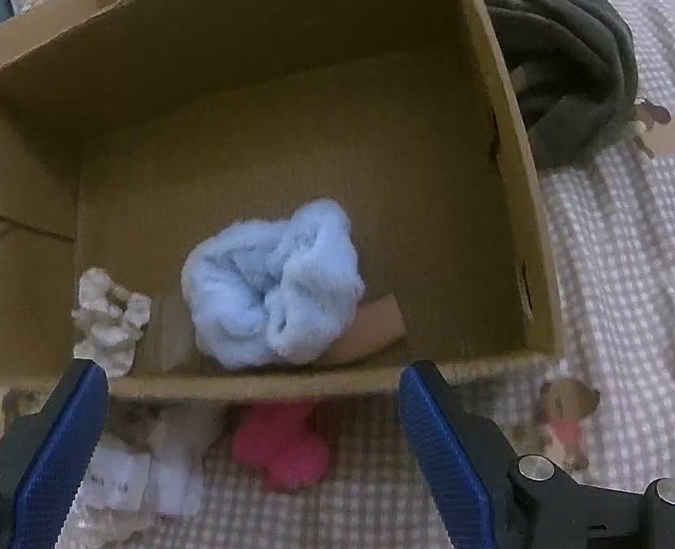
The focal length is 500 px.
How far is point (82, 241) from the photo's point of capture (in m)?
0.315

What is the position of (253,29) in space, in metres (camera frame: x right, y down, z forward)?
(-0.041, -0.129, 0.239)

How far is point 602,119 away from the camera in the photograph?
23.8 centimetres

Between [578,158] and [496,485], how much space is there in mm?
235

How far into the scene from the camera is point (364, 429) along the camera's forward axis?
22.7 centimetres

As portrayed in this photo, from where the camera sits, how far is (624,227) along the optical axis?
0.238 m

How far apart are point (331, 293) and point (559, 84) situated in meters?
0.178

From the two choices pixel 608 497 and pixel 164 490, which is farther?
pixel 164 490

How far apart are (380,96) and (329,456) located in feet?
0.629

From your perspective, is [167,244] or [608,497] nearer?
[608,497]

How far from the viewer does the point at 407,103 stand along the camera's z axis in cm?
26.5

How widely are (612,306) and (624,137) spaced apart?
0.340 ft

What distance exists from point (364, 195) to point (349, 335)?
0.244 ft

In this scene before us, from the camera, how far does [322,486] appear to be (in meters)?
0.217

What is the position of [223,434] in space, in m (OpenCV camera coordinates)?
(-0.056, 0.083, 0.243)

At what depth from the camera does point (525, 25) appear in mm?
236

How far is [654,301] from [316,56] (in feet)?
0.741

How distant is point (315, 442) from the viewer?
21.7 cm

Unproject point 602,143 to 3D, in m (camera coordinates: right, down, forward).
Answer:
(0.155, -0.071, 0.254)

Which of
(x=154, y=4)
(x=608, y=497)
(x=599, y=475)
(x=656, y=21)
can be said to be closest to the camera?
(x=608, y=497)

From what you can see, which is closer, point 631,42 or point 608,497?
point 608,497

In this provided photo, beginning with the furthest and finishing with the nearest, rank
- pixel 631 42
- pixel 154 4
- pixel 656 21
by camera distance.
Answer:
1. pixel 656 21
2. pixel 631 42
3. pixel 154 4

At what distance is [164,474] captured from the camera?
223 millimetres
